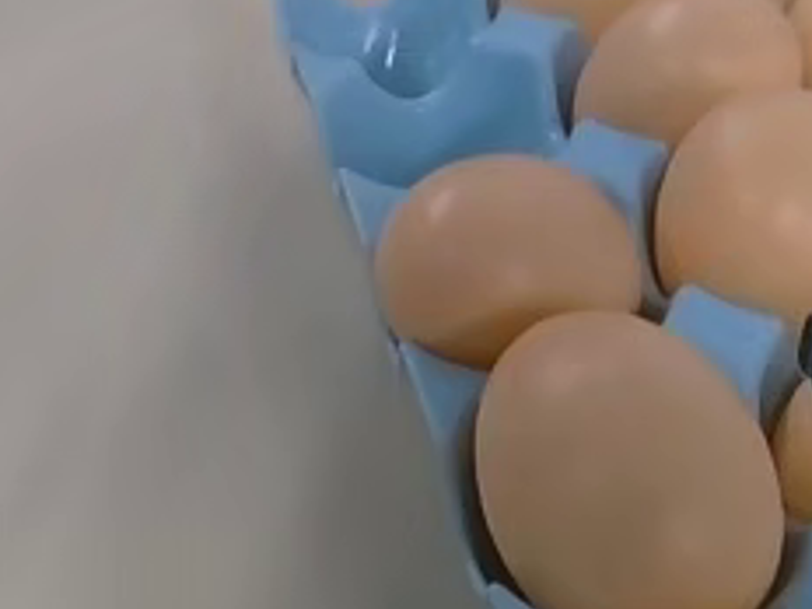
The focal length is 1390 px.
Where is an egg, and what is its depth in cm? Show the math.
Pixel: (628, 498)
Endpoints: (485, 511), (767, 458)
Span in pixels = √((767 - 485)² + (511 - 458)²) = 287 px
Actual span ≈ 4.1 cm
Depth = focal length × actual span / span in pixels = 1390 × 4.1 / 287 = 19.9 cm
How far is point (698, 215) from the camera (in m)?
0.25
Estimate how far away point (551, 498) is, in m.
0.20
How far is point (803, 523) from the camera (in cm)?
20.2
